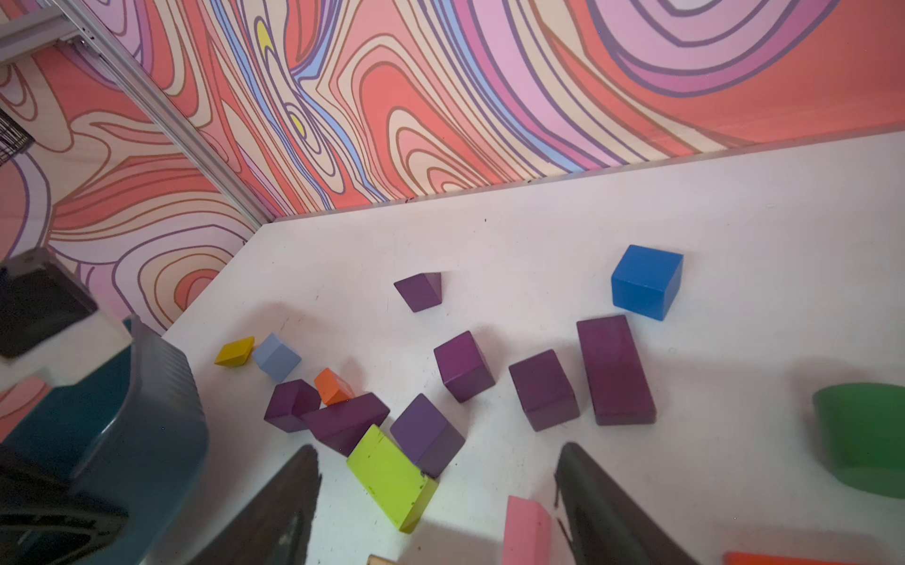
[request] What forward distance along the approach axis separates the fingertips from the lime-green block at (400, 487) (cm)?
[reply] About 6.0 centimetres
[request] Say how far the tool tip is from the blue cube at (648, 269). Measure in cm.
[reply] About 17.7 centimetres
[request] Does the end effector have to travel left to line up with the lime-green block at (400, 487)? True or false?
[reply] True
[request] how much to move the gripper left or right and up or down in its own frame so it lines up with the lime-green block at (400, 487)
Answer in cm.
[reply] Left by 2.3 centimetres and down by 10.6 centimetres
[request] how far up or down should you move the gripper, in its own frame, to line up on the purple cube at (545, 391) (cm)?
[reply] Down by 4.5 centimetres
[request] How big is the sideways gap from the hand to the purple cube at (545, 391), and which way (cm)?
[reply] Right by 6.0 centimetres
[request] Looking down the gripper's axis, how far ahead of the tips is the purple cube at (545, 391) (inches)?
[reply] About 2.9 inches
